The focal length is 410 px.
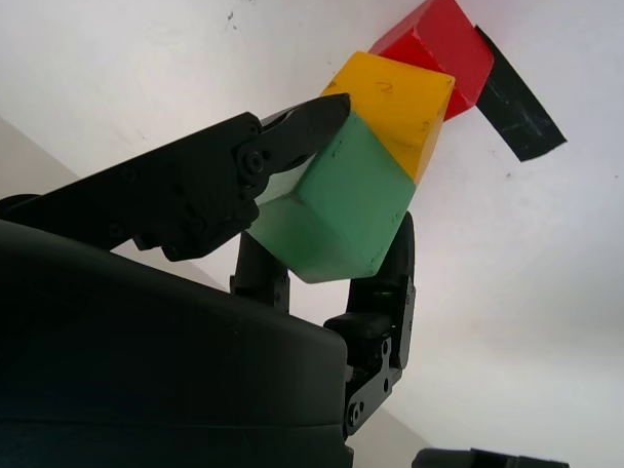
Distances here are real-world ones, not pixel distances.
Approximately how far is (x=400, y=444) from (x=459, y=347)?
1.780ft

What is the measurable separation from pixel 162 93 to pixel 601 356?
470 millimetres

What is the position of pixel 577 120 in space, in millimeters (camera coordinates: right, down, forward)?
(145, -62, 218)

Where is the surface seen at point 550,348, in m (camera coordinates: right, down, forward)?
(0.238, 0.114, 0.397)

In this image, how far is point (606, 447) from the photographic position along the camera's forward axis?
51.2cm

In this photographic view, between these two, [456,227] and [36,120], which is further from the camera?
[36,120]

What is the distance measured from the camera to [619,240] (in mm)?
263

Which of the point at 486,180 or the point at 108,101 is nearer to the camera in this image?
the point at 486,180

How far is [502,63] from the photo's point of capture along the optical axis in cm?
21.2

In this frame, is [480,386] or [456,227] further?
[480,386]

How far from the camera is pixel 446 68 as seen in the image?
0.180m

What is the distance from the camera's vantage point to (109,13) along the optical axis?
31.8 centimetres

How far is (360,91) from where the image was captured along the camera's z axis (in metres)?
0.170

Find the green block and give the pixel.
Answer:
(332, 207)

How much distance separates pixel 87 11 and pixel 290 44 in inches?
7.47

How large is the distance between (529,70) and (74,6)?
34.7cm

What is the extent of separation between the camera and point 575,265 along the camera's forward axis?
29.9cm

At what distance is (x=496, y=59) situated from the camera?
21.2cm
